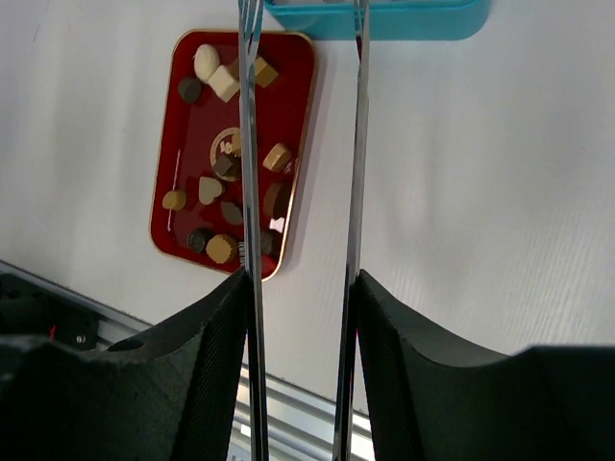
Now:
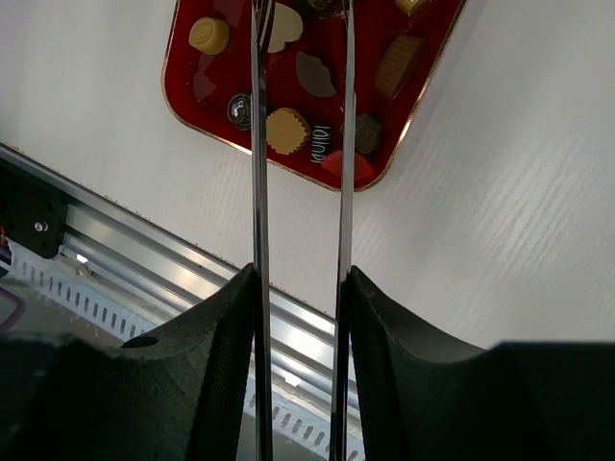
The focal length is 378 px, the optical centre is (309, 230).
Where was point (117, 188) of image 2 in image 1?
[129, 304]
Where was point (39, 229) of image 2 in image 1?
[80, 341]
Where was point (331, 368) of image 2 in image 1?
[282, 420]
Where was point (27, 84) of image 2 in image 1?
[75, 245]
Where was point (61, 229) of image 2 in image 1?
[94, 339]
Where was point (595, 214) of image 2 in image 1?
[417, 269]
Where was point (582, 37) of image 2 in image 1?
[372, 166]
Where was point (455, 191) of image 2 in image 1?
[330, 269]
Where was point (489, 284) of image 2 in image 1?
hidden
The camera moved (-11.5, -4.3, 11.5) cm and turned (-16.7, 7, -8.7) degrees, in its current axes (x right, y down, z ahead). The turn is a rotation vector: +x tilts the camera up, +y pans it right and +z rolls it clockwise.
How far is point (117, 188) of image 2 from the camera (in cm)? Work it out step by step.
Same point in image 1: (129, 304)
Lens distortion: small
With the camera's turn undone = (129, 304) rotated by (16.7, -7, 8.7) degrees = (68, 161)
Shift in x = 68 − 117 = -49 px
Pixels from centre = 68 − 309 = -241 px
Depth = (focal length × move right − pixels from centre × move ahead) / shift = (378 × (-11.5) − (-241) × 11.5) / (-49) = (-4347 − (-2771.5)) / (-49) = -1575.5 / (-49) = 32.2 cm
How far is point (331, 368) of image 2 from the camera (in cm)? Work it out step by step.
Same point in image 1: (282, 420)
Lens distortion: small
With the camera's turn undone = (282, 420) rotated by (16.7, -7, 8.7) degrees = (221, 290)
Shift in x = 221 − 331 = -110 px
Pixels from centre = 221 − 309 = -88 px
Depth = (focal length × move right − pixels from centre × move ahead) / shift = (378 × (-11.5) − (-88) × 11.5) / (-110) = (-4347 − (-1012)) / (-110) = -3335 / (-110) = 30.3 cm
